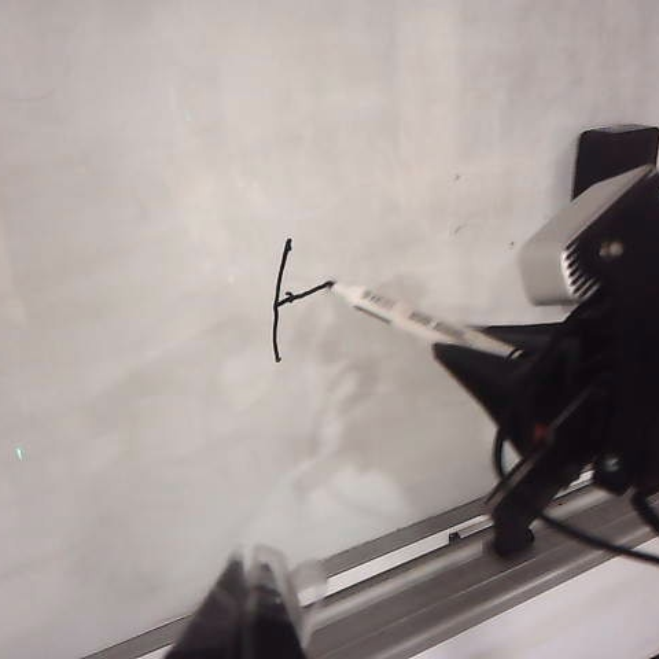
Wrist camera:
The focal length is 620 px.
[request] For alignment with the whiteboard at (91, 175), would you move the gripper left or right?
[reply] Left.
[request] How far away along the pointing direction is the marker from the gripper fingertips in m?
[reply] 0.247 m.
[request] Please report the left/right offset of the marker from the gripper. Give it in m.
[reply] Right: 0.052 m.
